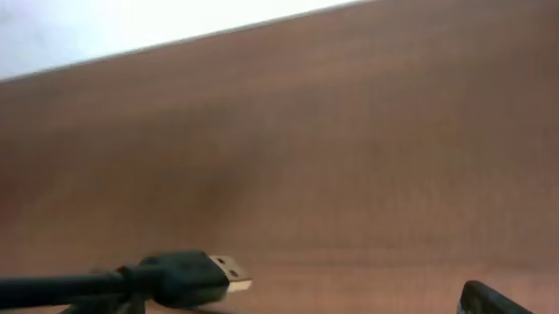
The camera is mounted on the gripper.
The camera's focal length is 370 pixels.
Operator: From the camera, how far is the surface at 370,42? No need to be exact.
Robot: I'd estimate 21 inches.
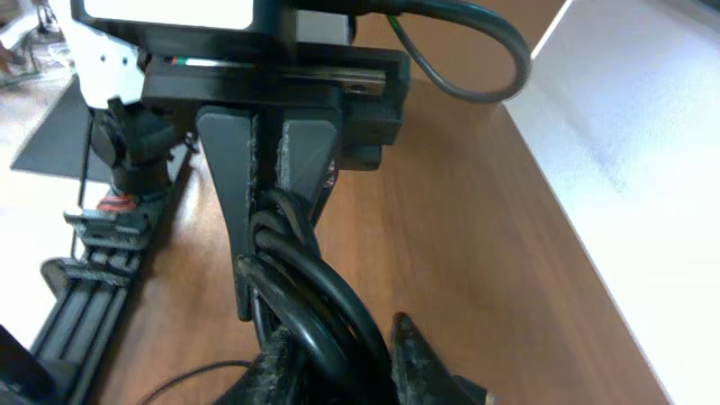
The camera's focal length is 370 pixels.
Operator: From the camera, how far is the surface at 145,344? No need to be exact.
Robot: I'd estimate 15 inches.
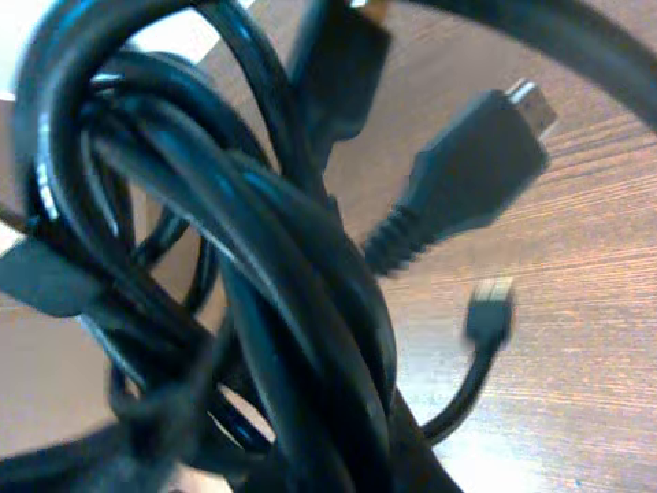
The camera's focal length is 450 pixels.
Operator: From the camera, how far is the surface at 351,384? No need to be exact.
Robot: I'd estimate 3 inches.
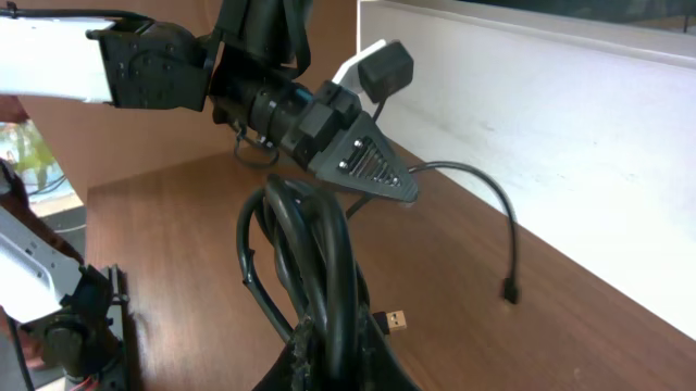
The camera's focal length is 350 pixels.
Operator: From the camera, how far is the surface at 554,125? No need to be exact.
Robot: I'd estimate 24 inches.
